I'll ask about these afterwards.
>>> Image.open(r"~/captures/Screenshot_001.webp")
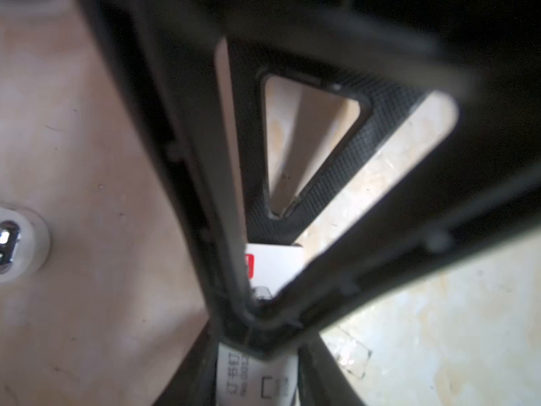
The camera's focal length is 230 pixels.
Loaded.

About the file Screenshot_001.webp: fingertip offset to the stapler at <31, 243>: left 9.0 centimeters, up 3.2 centimeters, forward 1.5 centimeters
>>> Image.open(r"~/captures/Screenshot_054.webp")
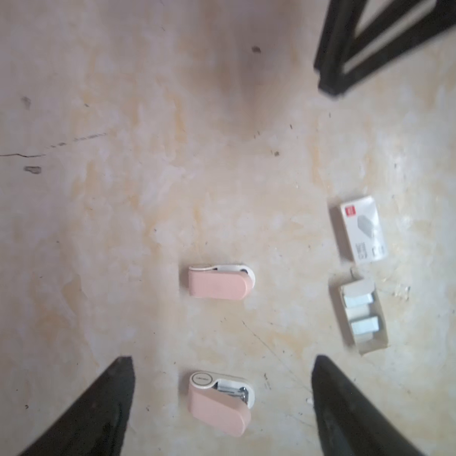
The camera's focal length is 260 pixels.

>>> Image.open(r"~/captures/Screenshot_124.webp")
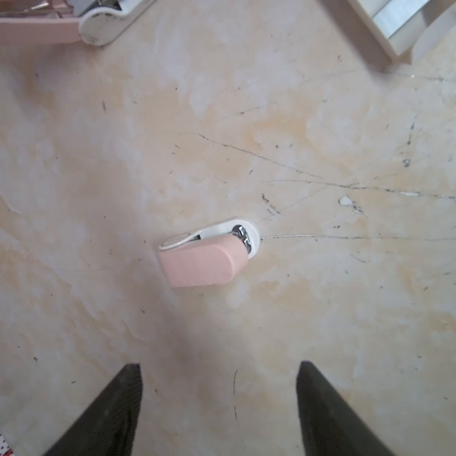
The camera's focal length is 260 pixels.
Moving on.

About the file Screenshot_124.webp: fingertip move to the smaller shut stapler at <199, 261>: left 1.2 centimeters, up 0.6 centimeters, forward 6.0 centimeters
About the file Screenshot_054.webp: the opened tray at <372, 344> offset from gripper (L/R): right 14.5 centimeters
